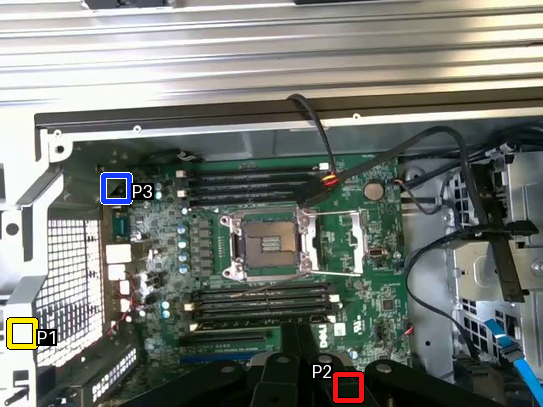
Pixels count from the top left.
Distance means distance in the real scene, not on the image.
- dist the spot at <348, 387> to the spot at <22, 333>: 21.0 cm.
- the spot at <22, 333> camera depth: 20.2 cm.
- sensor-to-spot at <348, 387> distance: 8.6 cm.
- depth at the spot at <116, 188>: 34.6 cm.
